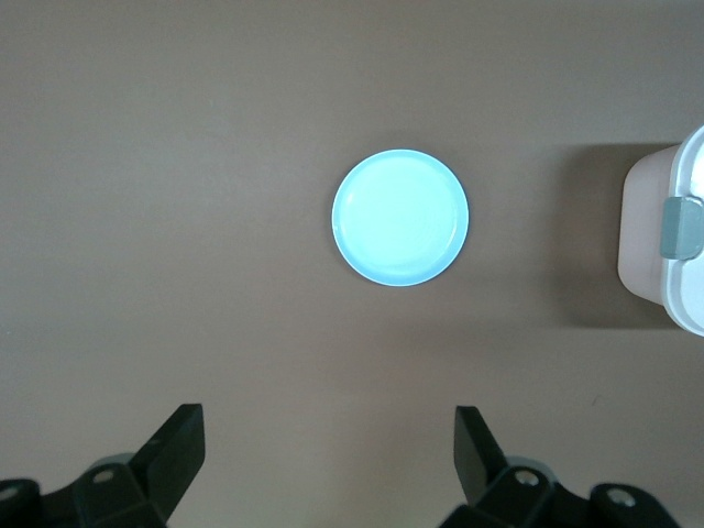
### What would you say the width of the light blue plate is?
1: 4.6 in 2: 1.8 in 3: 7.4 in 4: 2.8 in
3: 7.4 in

